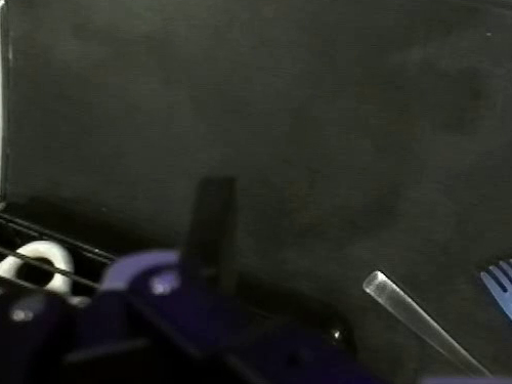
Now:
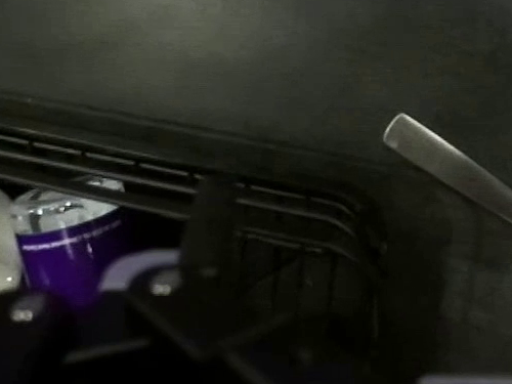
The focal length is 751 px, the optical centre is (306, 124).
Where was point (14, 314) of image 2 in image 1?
on the gripper
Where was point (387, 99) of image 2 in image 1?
[369, 259]
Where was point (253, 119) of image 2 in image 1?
[270, 254]
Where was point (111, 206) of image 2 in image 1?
hidden
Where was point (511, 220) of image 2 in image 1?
[443, 352]
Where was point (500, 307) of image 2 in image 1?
out of view
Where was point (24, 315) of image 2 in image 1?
on the gripper
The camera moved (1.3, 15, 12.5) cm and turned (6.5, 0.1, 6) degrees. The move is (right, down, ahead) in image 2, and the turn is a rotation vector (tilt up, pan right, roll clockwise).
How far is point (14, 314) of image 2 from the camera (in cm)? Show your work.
Same point in image 1: it moves with the camera, so can't triangulate
Estimated depth: about 10.2 cm
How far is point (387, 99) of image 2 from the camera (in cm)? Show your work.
Same point in image 1: (369, 259)
Lens distortion: small
With the camera's turn undone = (369, 259) rotated by (-6.5, -0.1, -6) degrees = (388, 341)
Parallax in y = 341 - 99 = 242 px
Pixels from centre = 341 - 124 = 217 px
Depth = (focal length * move down - pixels from centre * move ahead) / parallax = (751 * 15 - 217 * 12.5) / 242 = (11265 - 2712.5) / 242 = 8552.5 / 242 = 35.3 cm
